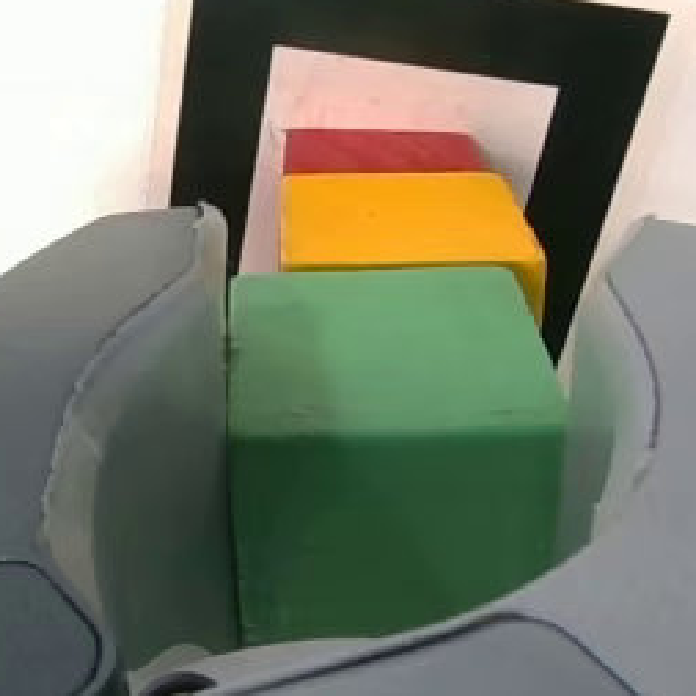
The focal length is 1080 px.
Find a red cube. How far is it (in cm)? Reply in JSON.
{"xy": [378, 152], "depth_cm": 22.8}
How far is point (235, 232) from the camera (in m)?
0.248
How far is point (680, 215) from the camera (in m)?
0.238
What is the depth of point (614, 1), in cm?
21.8
